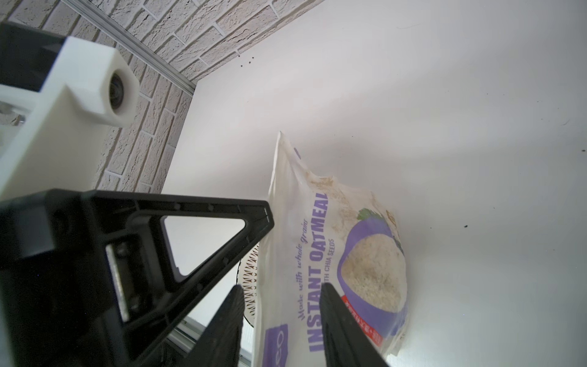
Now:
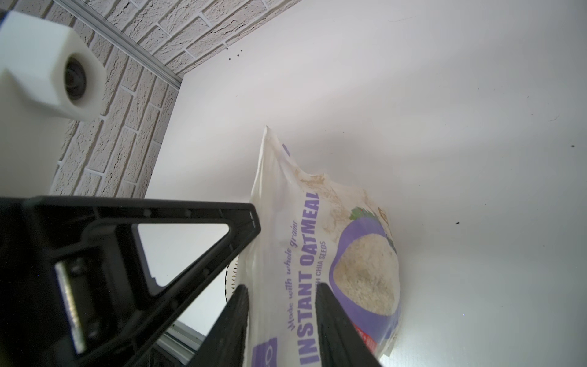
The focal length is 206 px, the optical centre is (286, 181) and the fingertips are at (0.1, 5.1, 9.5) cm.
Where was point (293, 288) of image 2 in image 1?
[303, 281]
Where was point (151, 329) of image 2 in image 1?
[179, 307]
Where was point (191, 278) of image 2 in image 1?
[212, 266]
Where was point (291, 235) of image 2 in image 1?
[302, 232]
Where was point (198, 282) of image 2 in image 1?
[219, 269]
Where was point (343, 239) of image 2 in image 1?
[350, 237]
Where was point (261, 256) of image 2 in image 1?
[274, 250]
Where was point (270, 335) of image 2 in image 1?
[281, 321]
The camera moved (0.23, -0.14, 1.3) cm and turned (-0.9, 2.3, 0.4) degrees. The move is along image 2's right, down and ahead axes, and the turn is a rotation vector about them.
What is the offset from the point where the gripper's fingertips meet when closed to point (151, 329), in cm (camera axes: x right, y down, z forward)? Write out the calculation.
Same point in image 1: (179, 307)
Lens distortion: small
Corrected for the turn = (179, 307) rotated by (0.9, -2.3, -0.4) degrees = (170, 306)
Parallax in y = 306 − 329 = -23 px
Pixels from centre = 306 − 181 = 125 px
Depth = (focal length × move down − pixels from centre × move ahead) ÷ parallax = (206 × (-0.14) − 125 × 1.3) ÷ (-23) = (-28.84 − 162.5) ÷ (-23) = -191.34 ÷ (-23) = 8.3 cm
Right of the camera ≈ -5.4 cm
Down from the camera ≈ 5.6 cm
From the fingertips = (right, down, depth) − fingertips = (-5.4, 5.6, 8.3) − (0.1, 5.1, 9.5) = (-5.5, 0.5, -1.2) cm
Is that point where the fingertips would close? no
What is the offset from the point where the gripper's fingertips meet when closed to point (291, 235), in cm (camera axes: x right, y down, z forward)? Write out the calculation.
Same point in image 1: (302, 232)
Lens distortion: small
Corrected for the turn = (302, 232) rotated by (0.9, -2.3, -0.4) degrees = (294, 228)
Parallax in y = 228 − 235 = -7 px, too small to triangulate
Estimated depth ≈ 12.9 cm
Right of the camera ≈ 0.4 cm
Down from the camera ≈ 3.2 cm
From the fingertips = (right, down, depth) − fingertips = (0.4, 3.2, 12.9) − (0.1, 5.1, 9.5) = (0.3, -1.9, 3.4) cm
Is that point where the fingertips would close? no
